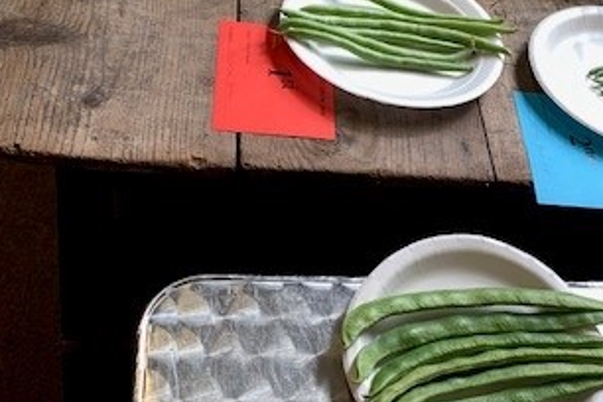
### How far away does the red card @ (268, 87) sit from the point where this was shot?
1) 1.4m
2) 0.8m
1

### The spot at pixel (270, 28) vs the spot at pixel (284, 304): is the first one farther from the camera?
1) Yes
2) No
1

### Report the depth value at the blue card @ (574, 160).
1) 1.5m
2) 0.7m
1

### Where along the depth axis is the spot at pixel (115, 267), counting from the camera?
1) 1.6m
2) 2.8m
1

